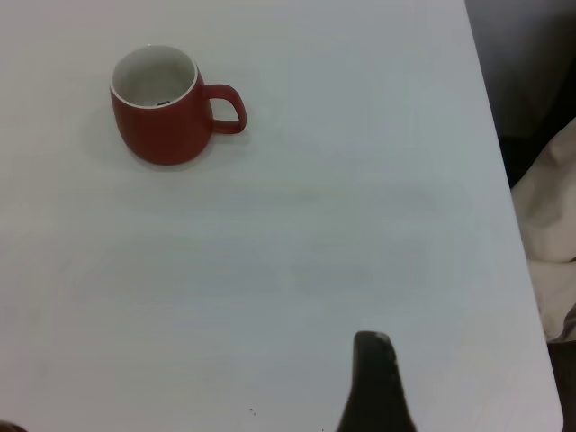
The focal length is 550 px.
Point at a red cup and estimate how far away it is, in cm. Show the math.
Position in the image: (166, 123)
Edge pixels: (142, 47), (200, 152)
Apparent size = √((200 − 142)² + (152 − 47)²) = 120 px
Actual size ≈ 11.3 cm
Distance from the camera = focal length × actual size / apparent size = 550 × 11.3 / 120 = 51.8 cm
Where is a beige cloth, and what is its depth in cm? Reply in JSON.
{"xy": [544, 193], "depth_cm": 84.2}
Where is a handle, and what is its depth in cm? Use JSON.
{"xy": [217, 90], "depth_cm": 53.2}
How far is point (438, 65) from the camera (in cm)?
63.6
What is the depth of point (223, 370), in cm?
46.3
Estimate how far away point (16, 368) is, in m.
0.459
